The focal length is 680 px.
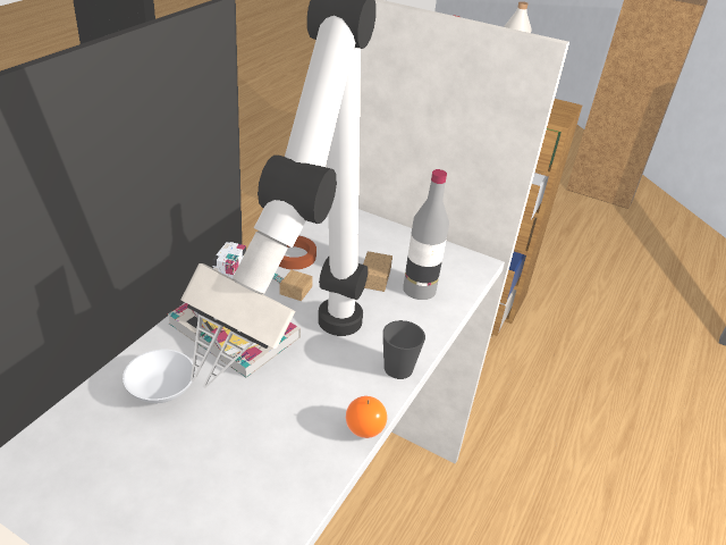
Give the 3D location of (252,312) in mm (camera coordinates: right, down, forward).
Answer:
(-140, 51, 853)

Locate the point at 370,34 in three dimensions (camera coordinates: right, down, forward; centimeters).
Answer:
(1.1, -34.5, 99.1)

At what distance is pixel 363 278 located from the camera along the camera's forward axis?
1370 mm

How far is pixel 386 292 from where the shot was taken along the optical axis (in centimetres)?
154.3

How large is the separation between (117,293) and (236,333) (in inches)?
37.38

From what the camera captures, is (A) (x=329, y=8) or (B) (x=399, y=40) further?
(B) (x=399, y=40)

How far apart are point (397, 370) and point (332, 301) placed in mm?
197

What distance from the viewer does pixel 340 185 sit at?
1165mm

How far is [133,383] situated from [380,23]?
3.062ft

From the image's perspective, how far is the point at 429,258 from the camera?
1.46m

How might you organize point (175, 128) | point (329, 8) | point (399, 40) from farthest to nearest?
point (175, 128)
point (399, 40)
point (329, 8)

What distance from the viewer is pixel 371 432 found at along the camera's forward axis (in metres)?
1.17

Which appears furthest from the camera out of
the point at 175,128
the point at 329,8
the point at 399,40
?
the point at 175,128

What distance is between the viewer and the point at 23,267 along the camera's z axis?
4.575 ft

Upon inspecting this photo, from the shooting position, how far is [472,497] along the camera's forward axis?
2.05 metres

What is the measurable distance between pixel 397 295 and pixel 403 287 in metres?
0.03

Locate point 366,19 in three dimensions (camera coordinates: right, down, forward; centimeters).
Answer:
(0.5, -35.5, 95.9)

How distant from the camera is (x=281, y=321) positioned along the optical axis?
0.85 m

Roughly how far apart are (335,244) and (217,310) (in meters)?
0.45

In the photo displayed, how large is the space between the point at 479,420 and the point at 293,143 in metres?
1.64

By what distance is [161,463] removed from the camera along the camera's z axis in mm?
1123

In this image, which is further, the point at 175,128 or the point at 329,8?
the point at 175,128
